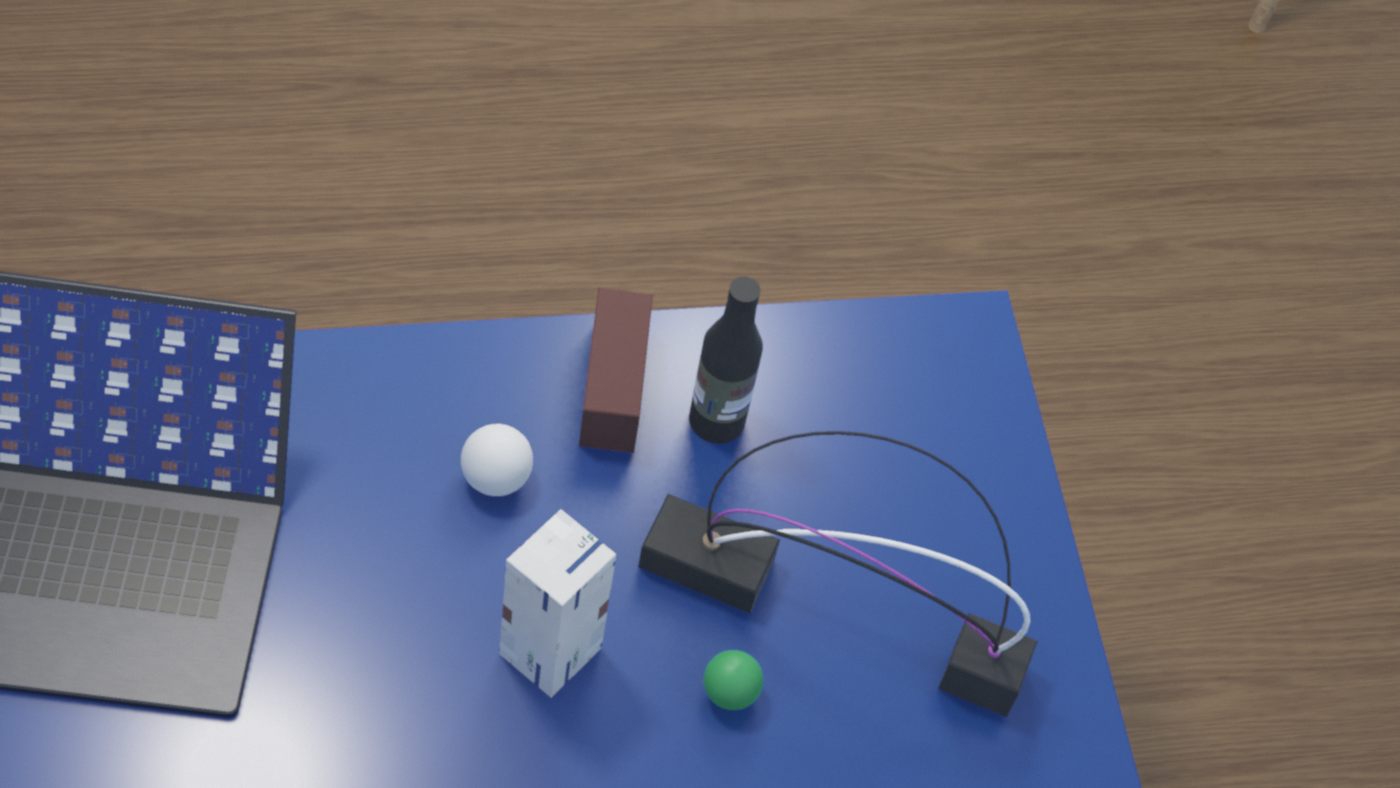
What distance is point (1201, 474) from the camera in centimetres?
319.6

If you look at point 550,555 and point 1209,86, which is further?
point 1209,86

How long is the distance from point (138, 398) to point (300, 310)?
104.8 centimetres

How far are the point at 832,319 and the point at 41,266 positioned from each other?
1333mm

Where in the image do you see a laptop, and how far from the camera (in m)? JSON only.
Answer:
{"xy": [137, 490], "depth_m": 2.182}

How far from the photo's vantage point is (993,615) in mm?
2223

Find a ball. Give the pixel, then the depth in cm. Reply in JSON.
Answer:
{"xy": [496, 460], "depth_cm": 218.2}

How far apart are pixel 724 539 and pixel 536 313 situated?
1.115m

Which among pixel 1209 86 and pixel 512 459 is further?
pixel 1209 86

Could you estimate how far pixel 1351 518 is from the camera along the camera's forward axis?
10.441 ft

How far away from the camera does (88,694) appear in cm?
205.9

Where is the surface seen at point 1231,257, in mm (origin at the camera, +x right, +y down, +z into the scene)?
(818, -210, 3424)

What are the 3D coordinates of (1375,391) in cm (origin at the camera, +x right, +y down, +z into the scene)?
(100.6, -0.4, 331.2)

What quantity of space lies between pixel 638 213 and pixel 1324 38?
1231mm

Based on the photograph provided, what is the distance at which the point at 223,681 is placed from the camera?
6.826 feet

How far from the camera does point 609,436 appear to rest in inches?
88.89

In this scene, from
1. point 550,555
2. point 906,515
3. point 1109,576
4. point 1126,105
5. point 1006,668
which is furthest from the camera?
point 1126,105

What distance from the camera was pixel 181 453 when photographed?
2.166 m

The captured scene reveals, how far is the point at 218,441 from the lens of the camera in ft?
7.085
